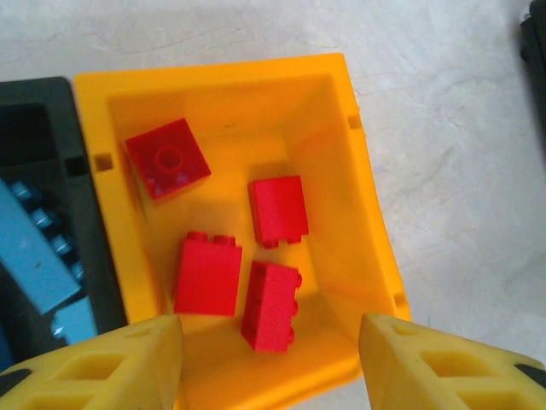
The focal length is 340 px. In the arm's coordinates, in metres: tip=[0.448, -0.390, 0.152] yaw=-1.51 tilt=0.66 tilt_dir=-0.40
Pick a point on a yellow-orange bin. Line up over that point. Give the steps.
Yellow-orange bin: pixel (213, 72)
Spot straight below the gripper: (214, 293)
Gap right in the image ≈ -0.010 m
Gap up in the image ≈ 0.098 m
Image right, in the arm's axes = (cos(yaw), sin(yaw)) = (cos(-1.51), sin(-1.51)) = (0.061, -0.998)
Image up, in the arm's axes = (-sin(yaw), cos(yaw)) = (0.998, 0.061)
Move = gap right × image right + gap up × image up = -0.010 × (0.061, -0.998) + 0.098 × (0.998, 0.061) = (0.097, 0.016) m
Goal = tip + move = (0.448, -0.390) + (0.097, 0.016) = (0.545, -0.374) m
Length of the move = √(0.097² + 0.016²) = 0.098 m
Lined up to begin with (within 0.02 m)? 0.098 ≥ 0.02, so no
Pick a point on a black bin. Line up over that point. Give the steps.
Black bin: pixel (51, 94)
Spot straight below the gripper: (214, 293)
Gap right in the image ≈ -0.069 m
Gap up in the image ≈ 0.080 m
Image right, in the arm's axes = (cos(yaw), sin(yaw)) = (cos(-1.51), sin(-1.51)) = (0.061, -0.998)
Image up, in the arm's axes = (-sin(yaw), cos(yaw)) = (0.998, 0.061)
Move = gap right × image right + gap up × image up = -0.069 × (0.061, -0.998) + 0.080 × (0.998, 0.061) = (0.076, 0.074) m
Goal = tip + move = (0.448, -0.390) + (0.076, 0.074) = (0.524, -0.316) m
Length of the move = √(0.076² + 0.074²) = 0.106 m
Lined up to begin with (within 0.02 m)? 0.106 ≥ 0.02, so no
